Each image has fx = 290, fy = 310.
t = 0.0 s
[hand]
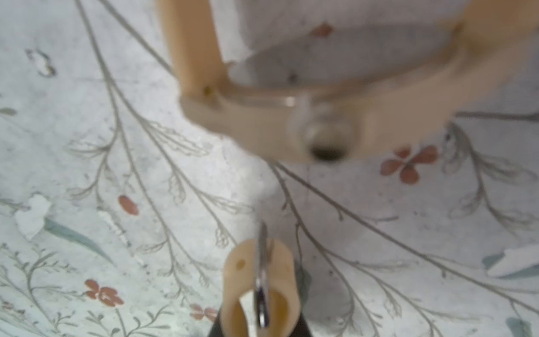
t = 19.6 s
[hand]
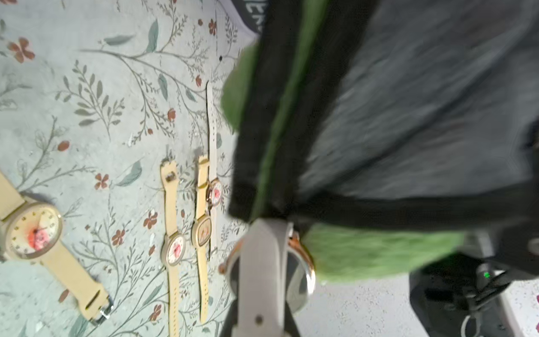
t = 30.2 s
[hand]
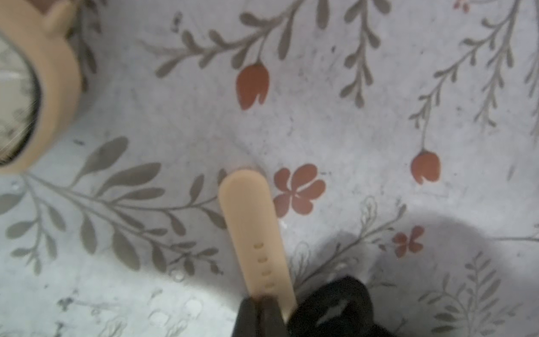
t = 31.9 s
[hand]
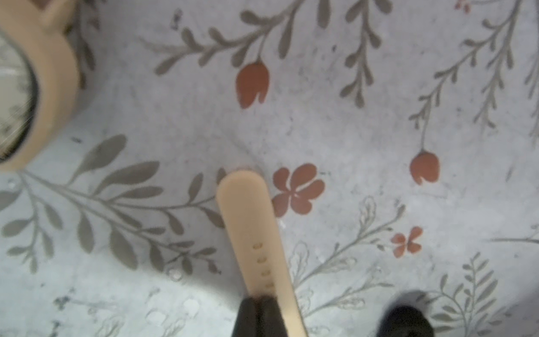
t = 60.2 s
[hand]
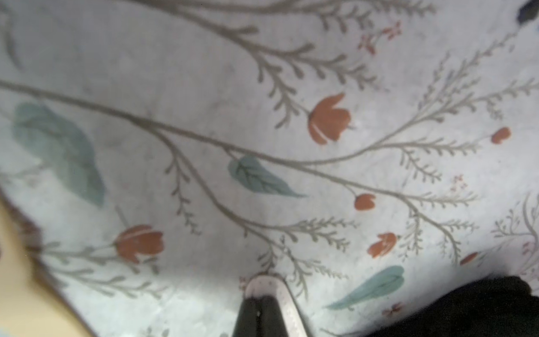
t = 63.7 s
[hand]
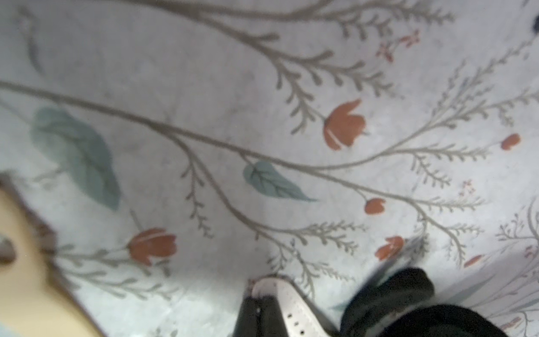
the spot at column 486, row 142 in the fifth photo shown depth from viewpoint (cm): 8.4
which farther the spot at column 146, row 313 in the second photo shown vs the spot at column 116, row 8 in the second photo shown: spot at column 146, row 313 in the second photo shown
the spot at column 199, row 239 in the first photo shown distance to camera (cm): 9.6
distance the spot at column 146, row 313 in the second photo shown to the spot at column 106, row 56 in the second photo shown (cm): 21.7
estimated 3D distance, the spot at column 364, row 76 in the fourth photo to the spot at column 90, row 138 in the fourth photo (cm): 6.6
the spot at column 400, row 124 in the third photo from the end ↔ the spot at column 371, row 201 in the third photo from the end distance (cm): 2.3
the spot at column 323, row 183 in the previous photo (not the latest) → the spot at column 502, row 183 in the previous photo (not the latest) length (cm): 6.9
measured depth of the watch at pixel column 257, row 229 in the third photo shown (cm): 8.2
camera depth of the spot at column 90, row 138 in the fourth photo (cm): 6.6
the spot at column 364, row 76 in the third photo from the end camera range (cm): 7.0
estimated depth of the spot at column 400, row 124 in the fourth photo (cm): 7.7
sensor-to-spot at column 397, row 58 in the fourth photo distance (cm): 6.9
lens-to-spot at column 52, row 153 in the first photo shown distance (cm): 8.2
